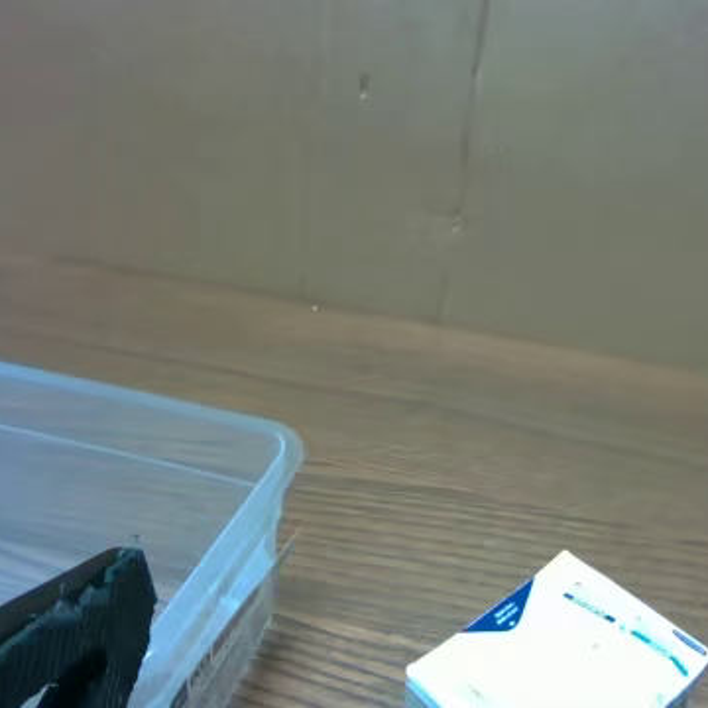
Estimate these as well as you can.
Q: How far must the arm move sideways so the gripper is aligned with the container near 8,469? Give it in inches. No need to be exact.
A: Left: 9 inches
Q: Forward distance along the gripper's pointing direction, fingertips to the container near 8,469? Give it in inches. No need to be exact.
A: 8 inches
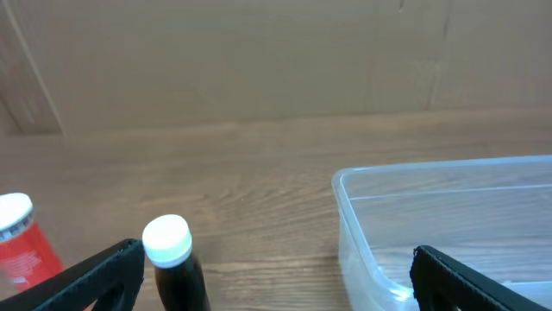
Q: How far must the arm move sideways so the gripper is aligned with the container near 468,206? Give it in inches. No need to be exact.
A: Right: 8 inches
Q: Forward distance along the gripper's pointing direction, fingertips to the bottle near 167,234? Give it in inches. No need to be exact.
A: 3 inches
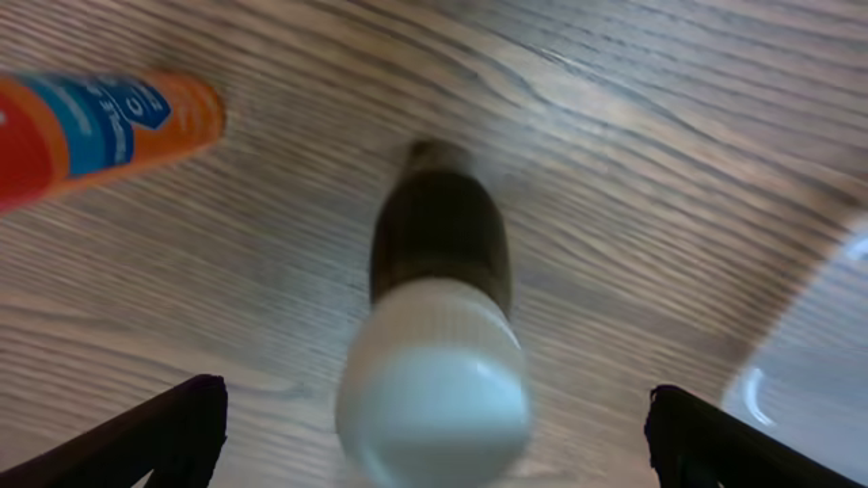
Q: How far must the arm move sideways so the gripper is aligned with the bottle near 91,128? Give it in inches. No need to be exact.
A: Left: 3 inches
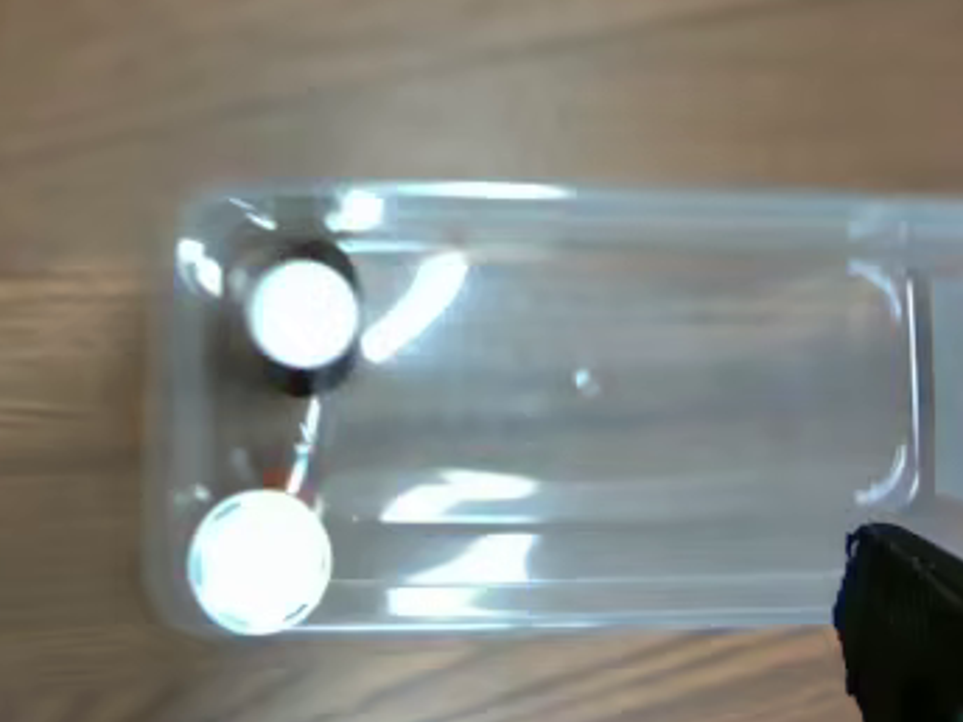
Q: How far must the arm move sideways so the gripper is aligned with the container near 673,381? Give it in inches. No need to be exact.
A: Right: 4 inches
